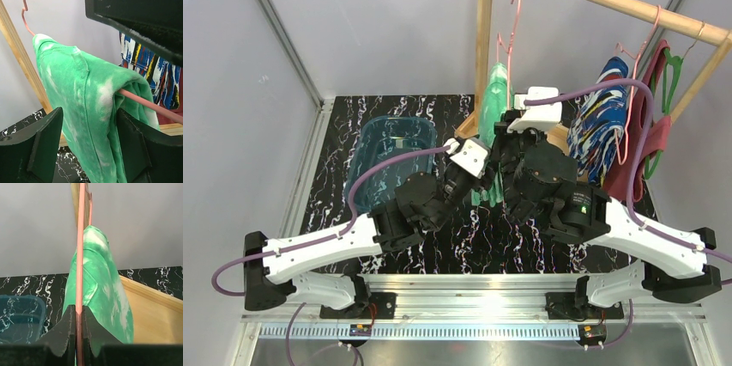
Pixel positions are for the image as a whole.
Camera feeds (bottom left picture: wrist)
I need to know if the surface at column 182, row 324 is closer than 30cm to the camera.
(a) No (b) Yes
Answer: a
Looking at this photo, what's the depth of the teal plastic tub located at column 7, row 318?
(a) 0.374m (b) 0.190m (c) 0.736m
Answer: c
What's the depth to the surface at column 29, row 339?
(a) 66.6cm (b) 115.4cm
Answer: a
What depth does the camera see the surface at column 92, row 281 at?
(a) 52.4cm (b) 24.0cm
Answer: b
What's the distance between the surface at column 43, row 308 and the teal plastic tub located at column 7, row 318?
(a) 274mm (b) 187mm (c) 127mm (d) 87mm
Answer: b
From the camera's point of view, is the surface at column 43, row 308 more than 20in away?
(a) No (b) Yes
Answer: b
